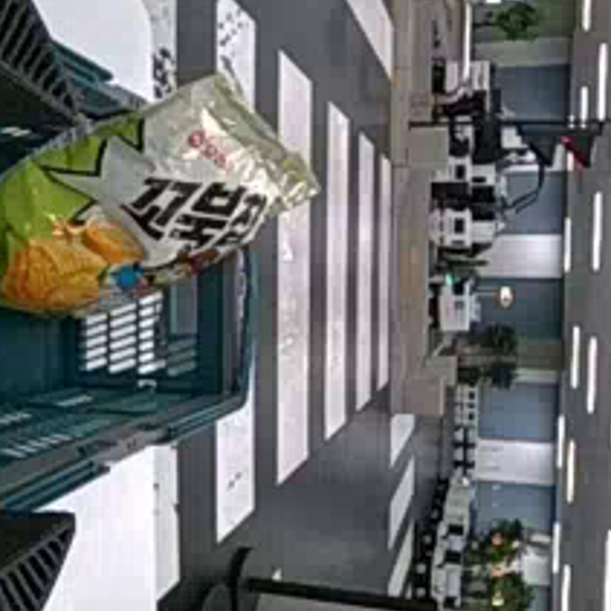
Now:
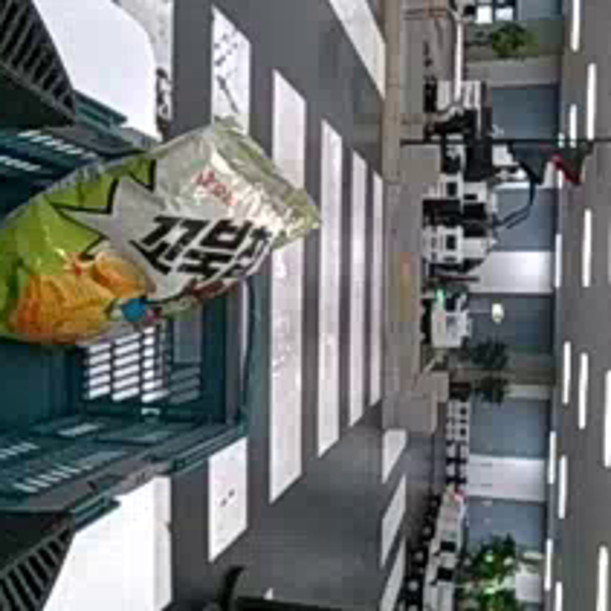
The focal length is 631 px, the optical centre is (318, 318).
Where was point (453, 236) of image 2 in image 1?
[461, 219]
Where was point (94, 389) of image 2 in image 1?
[90, 361]
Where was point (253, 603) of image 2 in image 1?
[261, 584]
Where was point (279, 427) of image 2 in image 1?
[286, 409]
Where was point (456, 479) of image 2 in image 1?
[463, 463]
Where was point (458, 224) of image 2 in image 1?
[467, 207]
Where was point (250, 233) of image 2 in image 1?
[244, 198]
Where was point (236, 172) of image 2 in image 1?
[227, 133]
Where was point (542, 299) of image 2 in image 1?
[552, 283]
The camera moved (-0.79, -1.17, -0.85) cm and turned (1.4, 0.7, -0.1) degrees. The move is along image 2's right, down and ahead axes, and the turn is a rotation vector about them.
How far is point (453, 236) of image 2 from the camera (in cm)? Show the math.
Match in image 1: (461, 219)
Lens distortion: small
Corrected for the turn = (461, 219) rotated by (-1.4, -0.7, 0.1) degrees = (453, 235)
Disparity in y = 235 - 236 = -1 px, too small to triangulate
Depth by eye ≈ 905.1 cm
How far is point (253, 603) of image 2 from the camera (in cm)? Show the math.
Match in image 1: (261, 584)
Lens distortion: small
Corrected for the turn = (261, 584) rotated by (-1.4, -0.7, 0.1) degrees = (252, 603)
Disparity in x = 252 - 253 = -1 px, too small to triangulate
Depth by eye ≈ 280.7 cm
